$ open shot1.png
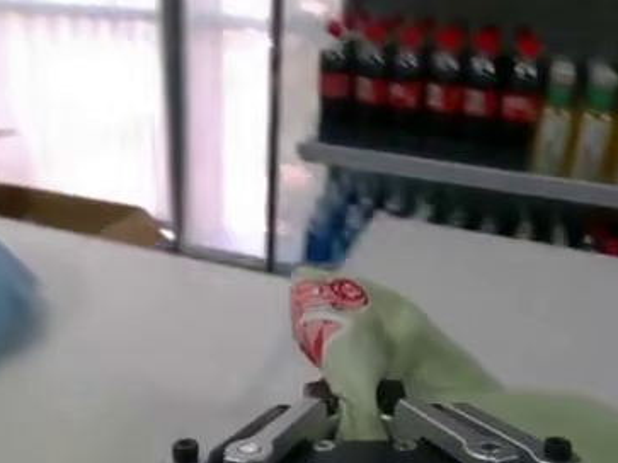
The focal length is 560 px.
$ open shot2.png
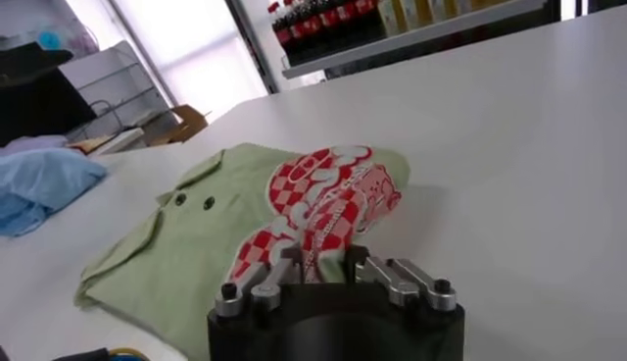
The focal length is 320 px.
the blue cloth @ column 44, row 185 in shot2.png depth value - 0.67 meters.
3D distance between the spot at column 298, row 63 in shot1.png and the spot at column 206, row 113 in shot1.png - 0.43 meters.
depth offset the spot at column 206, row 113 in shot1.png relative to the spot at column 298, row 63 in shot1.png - 0.27 meters.
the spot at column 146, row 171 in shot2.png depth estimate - 0.62 meters.
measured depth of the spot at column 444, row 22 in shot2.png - 0.92 meters.
